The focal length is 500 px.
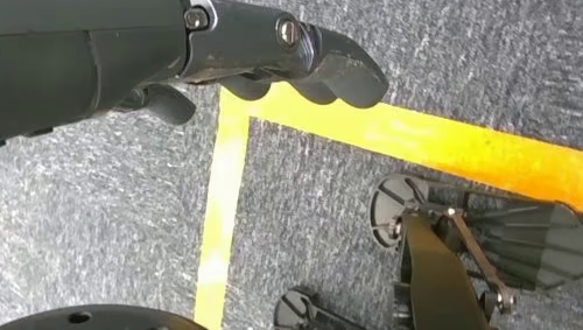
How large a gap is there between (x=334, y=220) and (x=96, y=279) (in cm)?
58.5

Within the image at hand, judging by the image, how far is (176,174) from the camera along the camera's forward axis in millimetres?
837

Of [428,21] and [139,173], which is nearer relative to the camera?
[428,21]

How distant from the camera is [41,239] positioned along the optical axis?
1.091 m

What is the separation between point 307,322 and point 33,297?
0.799 m

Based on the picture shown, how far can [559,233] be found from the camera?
20.92 inches

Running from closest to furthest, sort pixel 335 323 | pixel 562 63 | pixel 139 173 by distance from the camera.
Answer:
pixel 562 63, pixel 335 323, pixel 139 173

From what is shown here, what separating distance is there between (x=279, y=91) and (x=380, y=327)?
0.348m

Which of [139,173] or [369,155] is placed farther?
[139,173]

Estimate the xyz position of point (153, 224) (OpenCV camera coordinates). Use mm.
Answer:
(-251, 107, 887)

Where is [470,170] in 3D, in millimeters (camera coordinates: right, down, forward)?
(200, 7, 583)

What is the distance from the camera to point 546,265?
540 mm

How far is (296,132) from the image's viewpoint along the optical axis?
2.294 feet

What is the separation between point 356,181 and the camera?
66.1 centimetres

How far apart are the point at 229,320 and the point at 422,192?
1.329 feet

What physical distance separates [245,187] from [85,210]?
0.421 meters

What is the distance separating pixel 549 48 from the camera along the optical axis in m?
0.530

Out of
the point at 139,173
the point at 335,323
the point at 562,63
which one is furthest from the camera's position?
the point at 139,173

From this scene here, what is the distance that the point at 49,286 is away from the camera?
1.104m

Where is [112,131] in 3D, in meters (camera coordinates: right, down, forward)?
(-0.330, -0.062, 0.909)

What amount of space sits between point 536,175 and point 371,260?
0.731 ft

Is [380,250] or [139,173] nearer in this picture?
[380,250]

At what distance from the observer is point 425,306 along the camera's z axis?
12.95 inches
